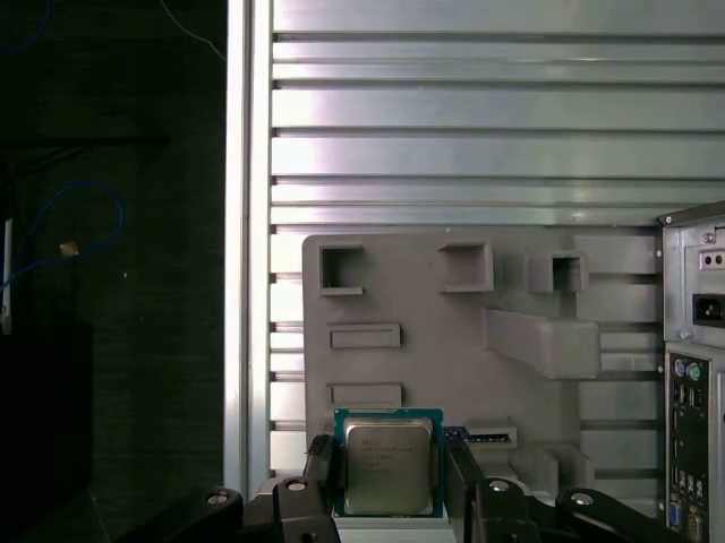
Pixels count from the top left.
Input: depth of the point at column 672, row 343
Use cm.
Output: 34.7cm
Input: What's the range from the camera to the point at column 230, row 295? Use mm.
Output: 361mm
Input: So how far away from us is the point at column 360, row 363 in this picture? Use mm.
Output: 355mm
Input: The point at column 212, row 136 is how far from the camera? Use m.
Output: 1.210m
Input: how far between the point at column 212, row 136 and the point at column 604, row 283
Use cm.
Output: 111.0cm
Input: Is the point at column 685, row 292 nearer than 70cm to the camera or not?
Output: yes
